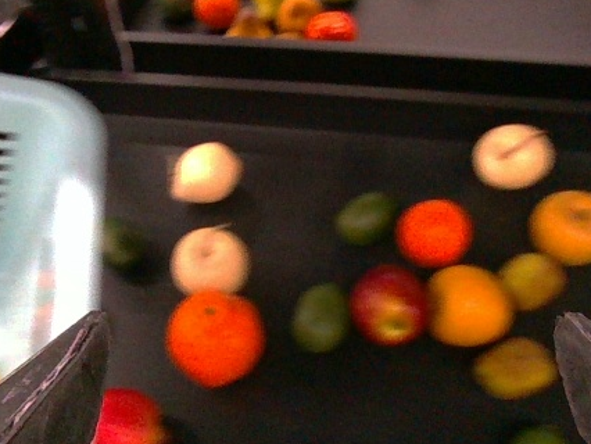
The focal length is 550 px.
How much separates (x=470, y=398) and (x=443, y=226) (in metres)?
0.192

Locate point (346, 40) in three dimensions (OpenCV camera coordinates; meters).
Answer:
(0.089, -0.320, 0.970)

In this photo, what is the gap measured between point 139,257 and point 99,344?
61.3cm

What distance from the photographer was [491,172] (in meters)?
0.744

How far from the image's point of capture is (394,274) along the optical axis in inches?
23.97

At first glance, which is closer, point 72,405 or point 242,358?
point 72,405

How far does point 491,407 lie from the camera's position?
575 mm

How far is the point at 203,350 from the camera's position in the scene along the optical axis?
21.69 inches

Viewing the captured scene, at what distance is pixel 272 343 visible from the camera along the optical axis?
2.067ft

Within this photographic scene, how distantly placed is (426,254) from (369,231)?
0.248 feet

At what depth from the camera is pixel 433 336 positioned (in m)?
0.624

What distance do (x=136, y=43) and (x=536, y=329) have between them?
75.0 cm

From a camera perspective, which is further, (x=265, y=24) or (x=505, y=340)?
(x=265, y=24)

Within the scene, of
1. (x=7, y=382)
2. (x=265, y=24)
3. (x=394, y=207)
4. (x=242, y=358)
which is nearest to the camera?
(x=7, y=382)

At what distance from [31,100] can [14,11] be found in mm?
705

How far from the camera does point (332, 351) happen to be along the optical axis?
2.031ft

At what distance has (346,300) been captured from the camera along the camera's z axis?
2.169 ft

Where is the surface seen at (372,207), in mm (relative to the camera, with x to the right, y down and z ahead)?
(96, -18, 696)

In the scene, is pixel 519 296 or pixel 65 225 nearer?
pixel 65 225

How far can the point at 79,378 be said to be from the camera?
0.086 m

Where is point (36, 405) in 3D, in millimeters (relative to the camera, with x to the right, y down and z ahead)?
(-35, 25, 74)

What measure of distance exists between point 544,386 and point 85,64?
796mm

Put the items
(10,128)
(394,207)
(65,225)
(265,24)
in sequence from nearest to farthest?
(65,225) → (10,128) → (394,207) → (265,24)
